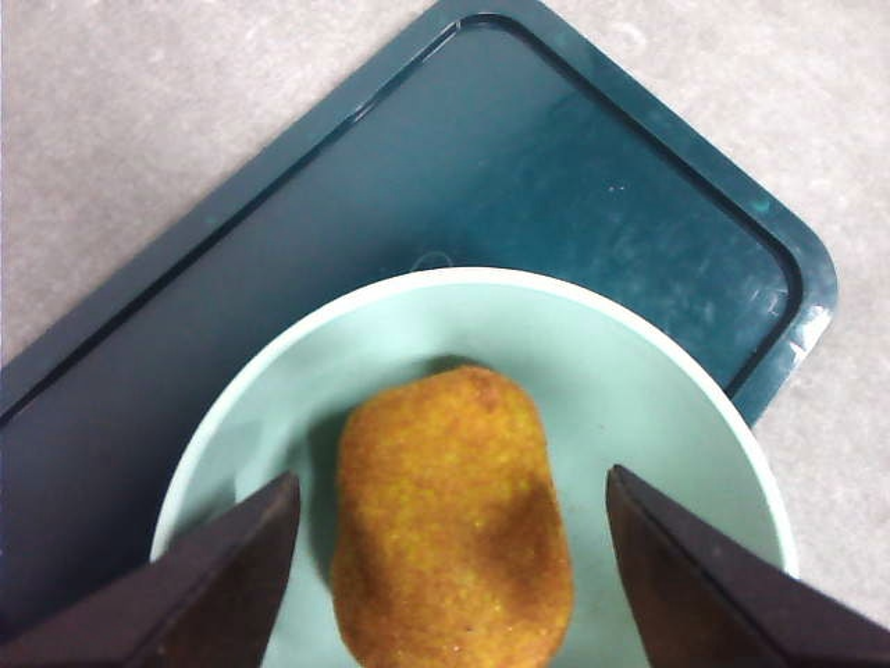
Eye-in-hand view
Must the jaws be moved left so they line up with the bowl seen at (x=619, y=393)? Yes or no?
No.
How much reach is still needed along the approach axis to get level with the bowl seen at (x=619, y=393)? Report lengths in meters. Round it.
~0.03 m.
